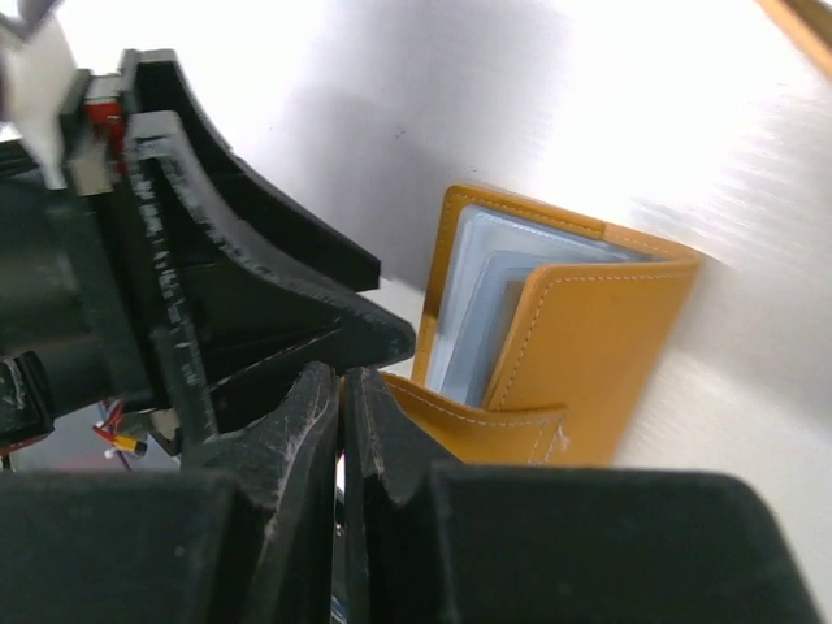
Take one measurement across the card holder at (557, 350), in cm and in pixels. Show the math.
Real size ~ 8.5 cm
Opposite edges: (425, 305), (648, 376)
Size in pixels = sqrt((648 - 425)**2 + (376 - 305)**2) = 234 px
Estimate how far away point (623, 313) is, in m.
0.160
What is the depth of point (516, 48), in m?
0.185
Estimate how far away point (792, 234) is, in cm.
14.9
